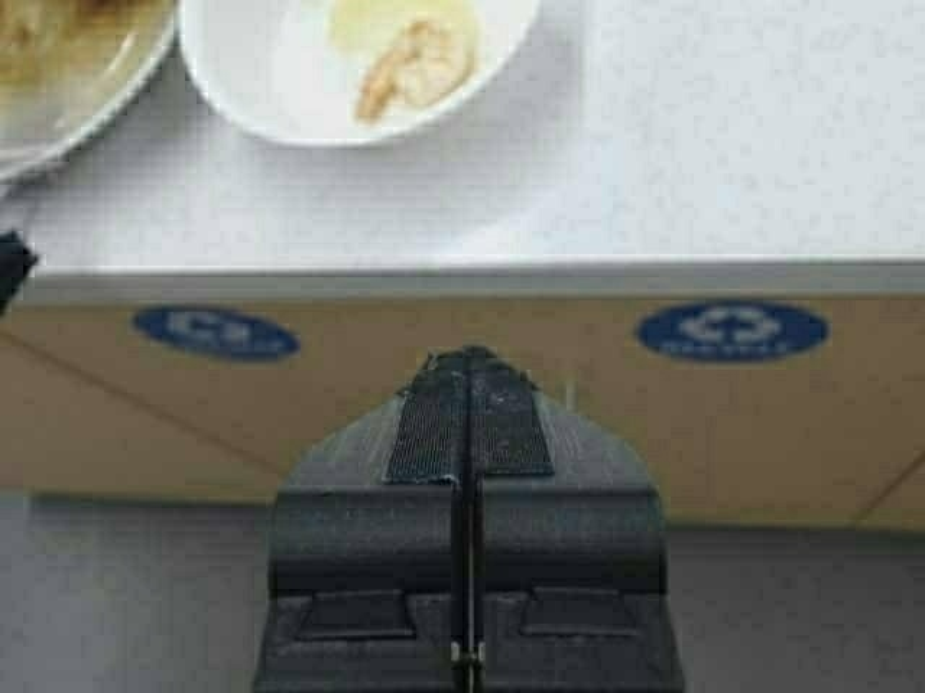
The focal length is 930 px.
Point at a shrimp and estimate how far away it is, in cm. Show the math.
Position in the image: (428, 61)
Endpoints: (368, 121), (457, 31)
Size in pixels = sqrt((457 - 368)^2 + (121 - 31)^2) = 127 px
Real size ≈ 5.5 cm
Distance from the camera = focal length * real size / size in pixels = 930 * 5.5 / 127 = 40.3 cm
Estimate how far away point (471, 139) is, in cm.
39.3
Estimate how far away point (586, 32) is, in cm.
39.2
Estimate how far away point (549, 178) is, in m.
0.379
